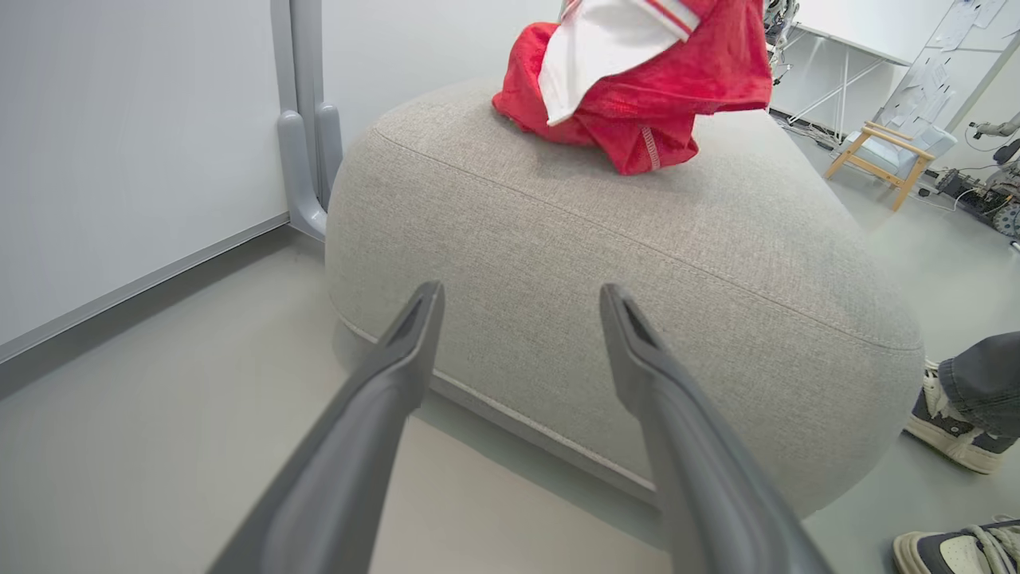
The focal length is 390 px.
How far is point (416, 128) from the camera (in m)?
0.346
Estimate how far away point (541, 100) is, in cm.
31.5
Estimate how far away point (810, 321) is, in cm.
27.6
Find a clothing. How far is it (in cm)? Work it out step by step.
Pixel: (637, 87)
Endpoints: (501, 87), (771, 87)
Apparent size = 771 - 501 = 270 px
Physical size ≈ 21.0 cm
Distance from the camera = focal length × physical size / apparent size = 390 × 21.0 / 270 = 30.3 cm
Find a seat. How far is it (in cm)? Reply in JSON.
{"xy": [637, 263], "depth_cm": 29.0}
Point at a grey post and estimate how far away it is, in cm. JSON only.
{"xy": [303, 119], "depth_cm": 57.1}
